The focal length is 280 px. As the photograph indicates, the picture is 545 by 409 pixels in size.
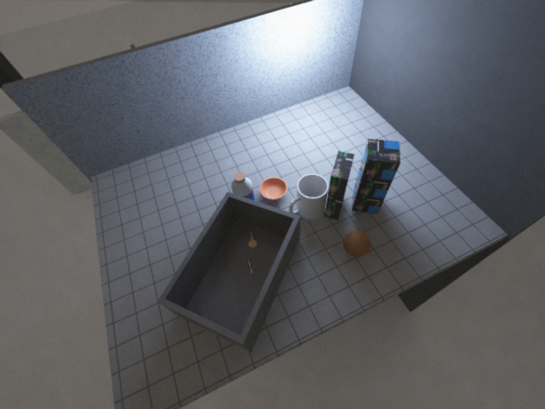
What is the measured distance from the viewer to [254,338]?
60.6cm

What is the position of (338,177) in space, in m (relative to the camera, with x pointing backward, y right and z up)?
(-0.651, 0.152, 0.062)

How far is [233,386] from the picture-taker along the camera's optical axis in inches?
49.74

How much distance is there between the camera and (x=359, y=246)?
2.240ft

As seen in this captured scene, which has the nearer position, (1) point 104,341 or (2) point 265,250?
(2) point 265,250

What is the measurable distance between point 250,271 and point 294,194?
27.0 cm

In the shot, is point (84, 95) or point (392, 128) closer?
point (84, 95)

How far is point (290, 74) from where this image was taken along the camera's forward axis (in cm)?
98.0

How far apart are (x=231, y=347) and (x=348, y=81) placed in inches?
39.96

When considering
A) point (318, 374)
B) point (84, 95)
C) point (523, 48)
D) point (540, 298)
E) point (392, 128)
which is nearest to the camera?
point (523, 48)

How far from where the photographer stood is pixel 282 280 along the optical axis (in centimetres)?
71.0

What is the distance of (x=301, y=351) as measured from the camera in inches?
52.06

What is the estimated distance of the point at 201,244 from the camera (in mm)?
659

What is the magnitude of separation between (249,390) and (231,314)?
2.648 feet

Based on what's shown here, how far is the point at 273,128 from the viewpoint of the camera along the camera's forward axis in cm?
102.6

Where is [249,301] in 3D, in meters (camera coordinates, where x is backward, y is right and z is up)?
(-0.685, -0.055, -0.234)

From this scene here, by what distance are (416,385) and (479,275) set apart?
2.135ft

